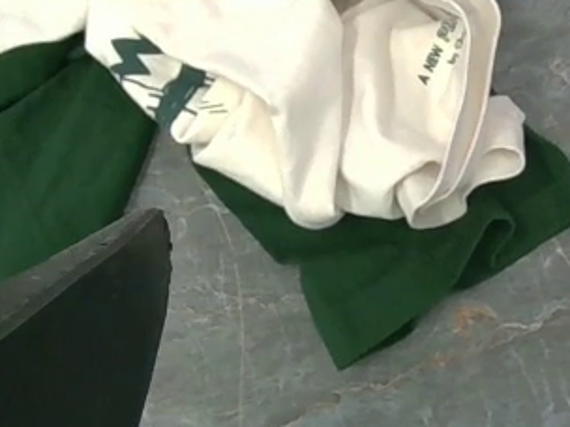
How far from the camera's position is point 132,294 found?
0.440 feet

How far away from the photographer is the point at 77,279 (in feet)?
0.374

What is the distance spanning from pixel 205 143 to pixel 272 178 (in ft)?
0.128

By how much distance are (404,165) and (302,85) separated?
0.185 ft

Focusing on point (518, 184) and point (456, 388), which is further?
point (518, 184)

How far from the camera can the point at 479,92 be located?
1.181ft

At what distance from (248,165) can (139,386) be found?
232 mm

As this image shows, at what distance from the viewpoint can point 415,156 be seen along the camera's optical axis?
1.157 feet

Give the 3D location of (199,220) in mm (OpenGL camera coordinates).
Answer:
(-40, -2, -415)

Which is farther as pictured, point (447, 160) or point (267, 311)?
point (267, 311)

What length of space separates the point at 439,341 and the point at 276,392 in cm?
7.6

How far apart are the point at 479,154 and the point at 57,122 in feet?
0.723

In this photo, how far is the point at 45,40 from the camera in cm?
44.1

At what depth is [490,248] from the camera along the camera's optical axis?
37.2 cm

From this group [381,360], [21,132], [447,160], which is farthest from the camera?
[21,132]

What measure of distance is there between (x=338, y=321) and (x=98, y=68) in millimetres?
193

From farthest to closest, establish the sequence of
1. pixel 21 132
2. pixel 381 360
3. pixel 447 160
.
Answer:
pixel 21 132, pixel 381 360, pixel 447 160

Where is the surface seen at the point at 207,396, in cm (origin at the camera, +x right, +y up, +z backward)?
(-3.3, -8.0, -38.0)

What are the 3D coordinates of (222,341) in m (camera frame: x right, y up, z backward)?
(-0.027, -0.058, -0.388)

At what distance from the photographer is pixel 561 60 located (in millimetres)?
413

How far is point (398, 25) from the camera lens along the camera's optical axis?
1.297 feet

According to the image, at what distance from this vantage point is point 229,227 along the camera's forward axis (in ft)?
1.347

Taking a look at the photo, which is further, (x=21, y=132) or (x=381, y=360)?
(x=21, y=132)
